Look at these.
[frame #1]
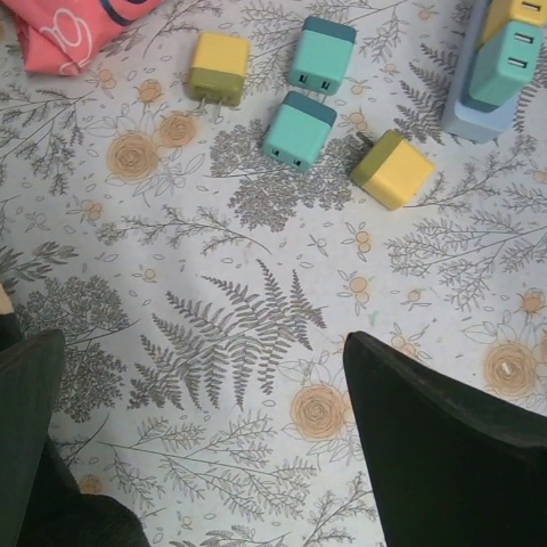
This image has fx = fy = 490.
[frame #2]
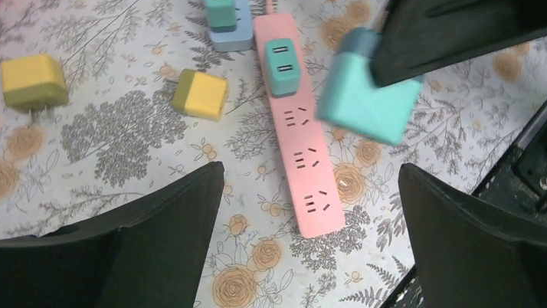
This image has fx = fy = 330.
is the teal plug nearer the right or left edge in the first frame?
right
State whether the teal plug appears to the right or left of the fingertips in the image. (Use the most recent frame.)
right
